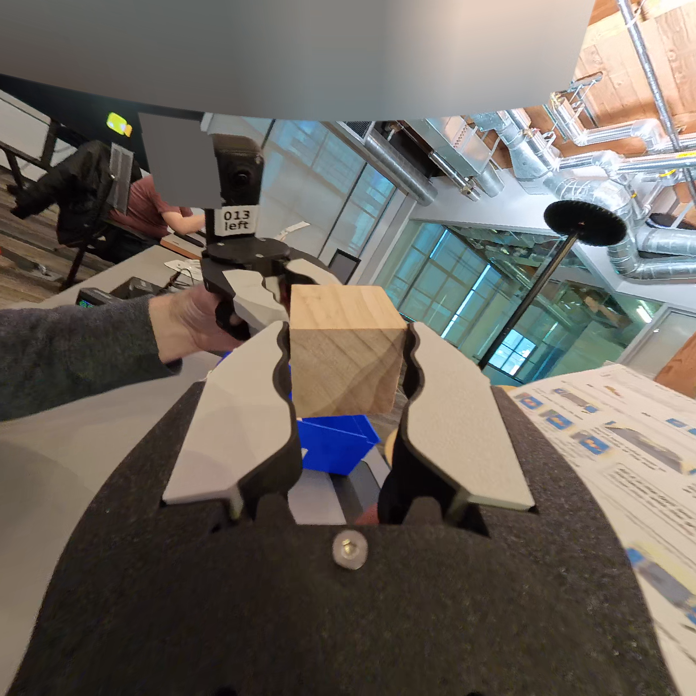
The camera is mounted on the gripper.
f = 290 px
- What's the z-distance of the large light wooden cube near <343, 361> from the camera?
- Around 12.8 cm
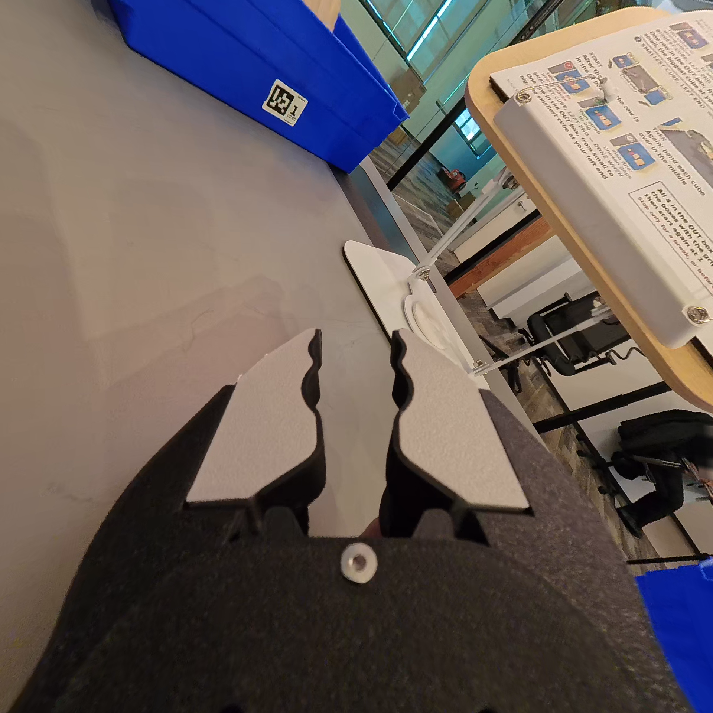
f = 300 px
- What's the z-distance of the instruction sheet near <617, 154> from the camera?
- Around 23.1 cm
